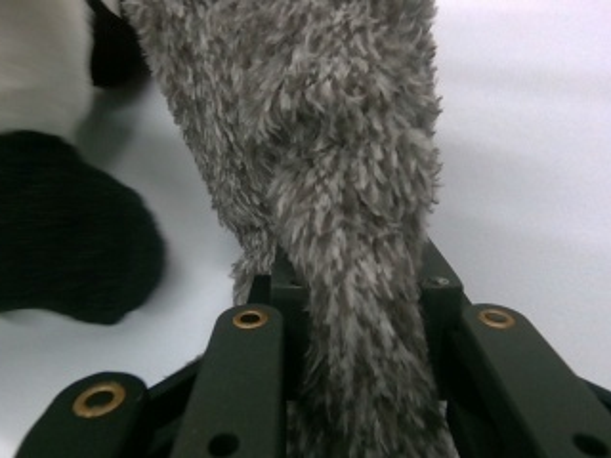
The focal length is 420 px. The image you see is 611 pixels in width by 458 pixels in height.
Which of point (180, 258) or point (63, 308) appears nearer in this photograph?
point (63, 308)

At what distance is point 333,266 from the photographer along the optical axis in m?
0.072

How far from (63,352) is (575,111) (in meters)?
0.212

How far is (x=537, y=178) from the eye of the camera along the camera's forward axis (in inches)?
5.42

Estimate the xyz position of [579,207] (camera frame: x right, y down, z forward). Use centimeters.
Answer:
(8.9, -0.7, 13.2)

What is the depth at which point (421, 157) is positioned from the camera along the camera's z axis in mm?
74

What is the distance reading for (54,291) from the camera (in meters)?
0.130

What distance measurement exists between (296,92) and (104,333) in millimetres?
134

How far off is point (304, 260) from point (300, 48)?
39 millimetres

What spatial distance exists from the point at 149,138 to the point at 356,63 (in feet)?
0.485

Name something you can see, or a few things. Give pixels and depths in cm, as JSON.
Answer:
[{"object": "grey fuzzy cloth", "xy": [331, 144], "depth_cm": 7.7}, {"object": "black paw", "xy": [16, 229], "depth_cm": 12.2}]

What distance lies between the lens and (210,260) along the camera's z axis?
0.163m

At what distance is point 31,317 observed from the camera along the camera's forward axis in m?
0.177

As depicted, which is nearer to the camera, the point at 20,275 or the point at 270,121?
the point at 270,121

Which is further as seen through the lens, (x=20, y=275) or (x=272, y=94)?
(x=20, y=275)

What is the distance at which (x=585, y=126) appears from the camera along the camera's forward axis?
0.140 m

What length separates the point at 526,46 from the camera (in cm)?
15.6

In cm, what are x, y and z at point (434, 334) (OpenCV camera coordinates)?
(2.3, 1.9, 7.4)
